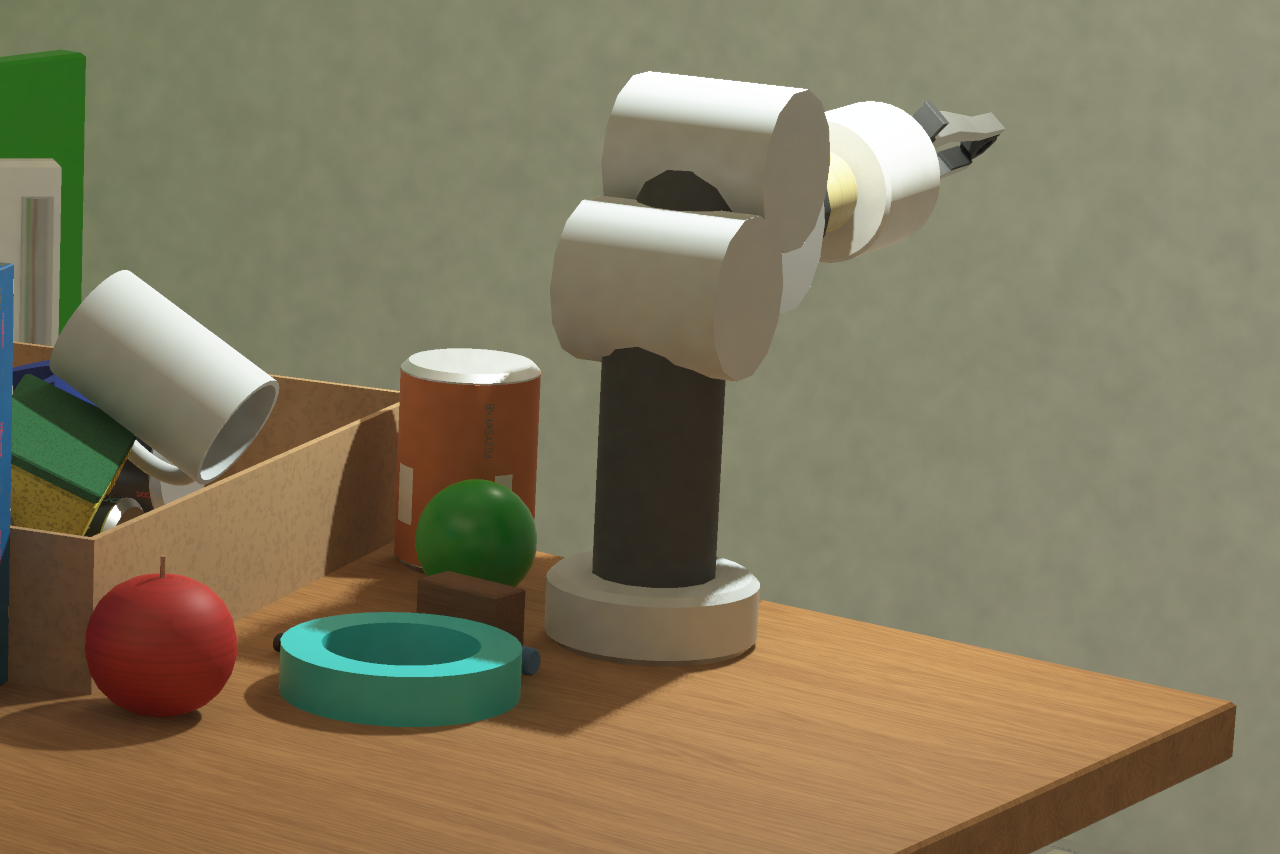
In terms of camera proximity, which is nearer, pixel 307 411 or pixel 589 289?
pixel 589 289

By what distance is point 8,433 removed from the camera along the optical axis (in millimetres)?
2010

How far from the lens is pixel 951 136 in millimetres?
2382

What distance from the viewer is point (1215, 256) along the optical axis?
4.560m

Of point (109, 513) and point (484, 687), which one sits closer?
point (484, 687)

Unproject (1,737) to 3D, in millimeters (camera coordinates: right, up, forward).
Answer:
(-289, -141, 1953)

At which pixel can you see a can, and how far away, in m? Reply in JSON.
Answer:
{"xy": [463, 430], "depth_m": 2.248}

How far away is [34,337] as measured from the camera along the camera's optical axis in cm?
371.4

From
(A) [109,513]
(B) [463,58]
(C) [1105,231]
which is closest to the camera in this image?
(A) [109,513]

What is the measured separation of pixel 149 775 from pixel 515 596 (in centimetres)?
27.3

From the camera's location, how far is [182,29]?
202.50 inches

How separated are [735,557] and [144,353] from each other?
2.757 m

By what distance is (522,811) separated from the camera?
1882 mm

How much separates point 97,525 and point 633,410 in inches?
10.90

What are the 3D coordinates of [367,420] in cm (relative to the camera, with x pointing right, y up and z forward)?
(-14.5, 0.3, 228.8)

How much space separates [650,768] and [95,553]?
28.2cm

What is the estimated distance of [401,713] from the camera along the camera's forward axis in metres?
1.997

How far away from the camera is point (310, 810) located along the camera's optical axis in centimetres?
186.9
